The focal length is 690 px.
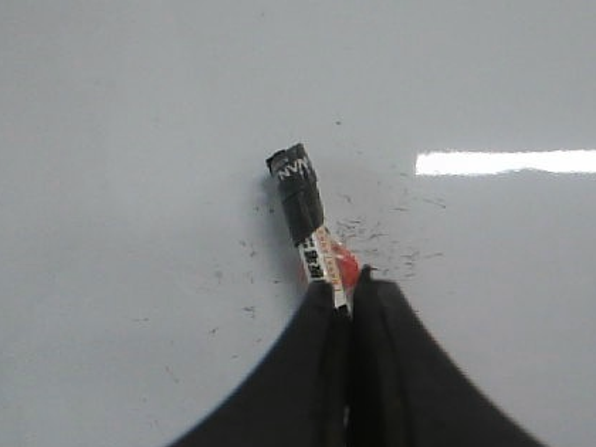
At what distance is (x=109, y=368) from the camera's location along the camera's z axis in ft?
1.232

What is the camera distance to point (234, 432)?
7.6 cm

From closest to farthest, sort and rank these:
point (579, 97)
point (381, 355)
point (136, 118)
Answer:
1. point (381, 355)
2. point (579, 97)
3. point (136, 118)

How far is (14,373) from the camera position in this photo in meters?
0.381

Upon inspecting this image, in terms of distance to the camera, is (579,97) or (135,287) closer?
(579,97)

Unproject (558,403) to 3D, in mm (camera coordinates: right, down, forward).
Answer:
(133, 92, 355)

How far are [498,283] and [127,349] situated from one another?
194 mm

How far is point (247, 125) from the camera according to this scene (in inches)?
14.25

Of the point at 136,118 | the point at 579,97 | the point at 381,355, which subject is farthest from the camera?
the point at 136,118

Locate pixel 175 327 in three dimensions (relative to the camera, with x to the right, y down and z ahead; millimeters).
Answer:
(-63, 53, 371)

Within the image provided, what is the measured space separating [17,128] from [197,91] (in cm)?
9.5

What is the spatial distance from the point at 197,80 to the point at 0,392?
0.624 ft

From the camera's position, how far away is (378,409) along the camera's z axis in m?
0.093

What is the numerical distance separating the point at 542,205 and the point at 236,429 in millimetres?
305

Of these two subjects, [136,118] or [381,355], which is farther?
[136,118]

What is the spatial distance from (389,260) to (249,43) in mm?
134

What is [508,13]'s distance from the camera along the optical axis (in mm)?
345

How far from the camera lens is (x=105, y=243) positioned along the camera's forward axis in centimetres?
37.2

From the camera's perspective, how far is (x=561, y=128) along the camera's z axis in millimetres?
346

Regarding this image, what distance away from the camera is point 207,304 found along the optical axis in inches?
14.52

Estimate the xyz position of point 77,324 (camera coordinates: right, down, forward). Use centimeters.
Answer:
(-11.3, 5.1, 37.6)

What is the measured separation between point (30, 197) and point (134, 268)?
0.213ft
